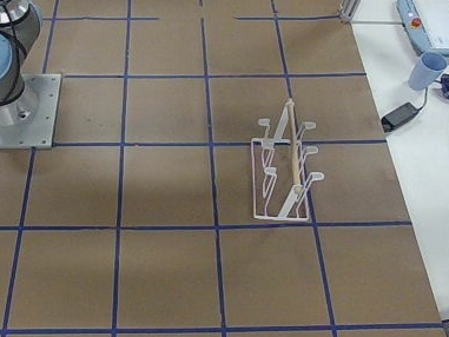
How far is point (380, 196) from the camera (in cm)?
109.4
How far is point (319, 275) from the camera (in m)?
1.001
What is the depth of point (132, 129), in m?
1.203
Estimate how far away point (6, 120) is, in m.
1.173
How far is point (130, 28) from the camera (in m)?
1.395
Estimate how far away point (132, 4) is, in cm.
145.4
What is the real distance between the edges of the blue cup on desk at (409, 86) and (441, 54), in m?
0.127
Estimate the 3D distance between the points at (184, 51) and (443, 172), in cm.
82.3
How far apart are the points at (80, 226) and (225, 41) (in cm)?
73.4
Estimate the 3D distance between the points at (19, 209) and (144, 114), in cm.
42.1
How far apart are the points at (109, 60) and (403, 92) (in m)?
0.921
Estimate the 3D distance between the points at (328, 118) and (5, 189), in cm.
89.4
